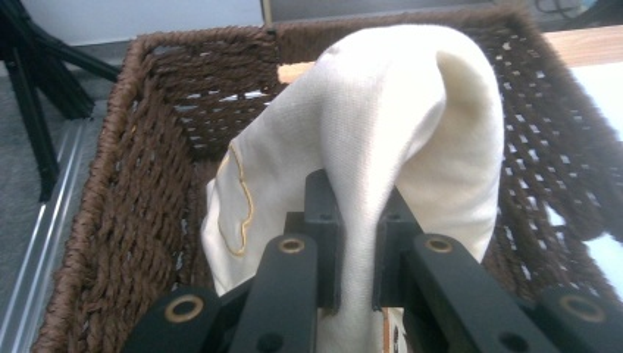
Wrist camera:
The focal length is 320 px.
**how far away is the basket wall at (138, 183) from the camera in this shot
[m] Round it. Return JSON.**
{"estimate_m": 0.17}

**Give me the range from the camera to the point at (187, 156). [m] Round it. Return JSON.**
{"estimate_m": 0.26}

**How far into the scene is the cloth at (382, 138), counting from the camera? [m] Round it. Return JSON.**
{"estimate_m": 0.08}

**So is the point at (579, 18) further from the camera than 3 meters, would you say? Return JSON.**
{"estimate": false}

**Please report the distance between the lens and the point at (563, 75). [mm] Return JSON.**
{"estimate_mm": 186}

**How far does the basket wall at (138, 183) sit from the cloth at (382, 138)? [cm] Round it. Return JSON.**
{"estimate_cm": 15}

